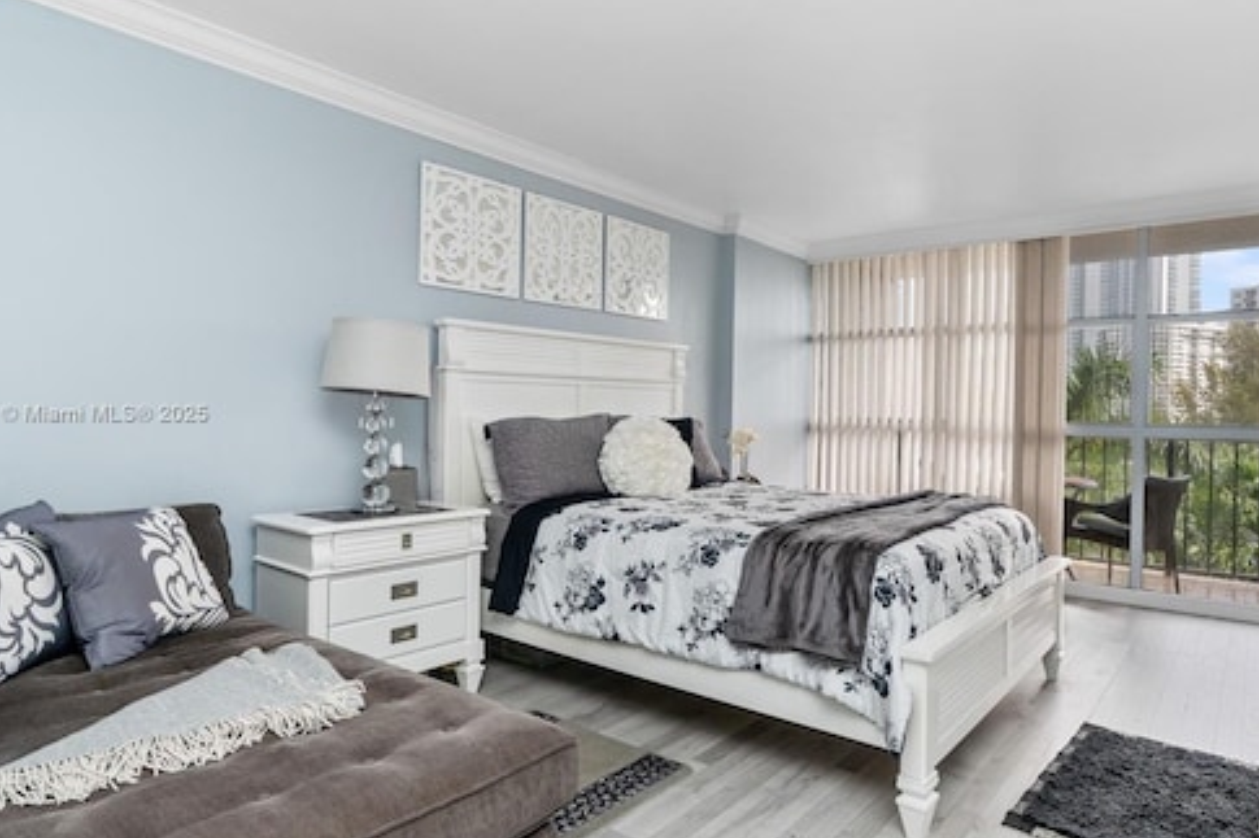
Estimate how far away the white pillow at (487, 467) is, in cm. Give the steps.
Endpoints: (479, 423), (494, 504)
Physical size: about 37.9 cm
Size in pixels = sqrt((494 - 479)^2 + (504 - 423)^2) = 82 px
Focal length: about 770 px
Depth = focal length * physical size / size in pixels = 770 * 37.9 / 82 = 355.9 cm
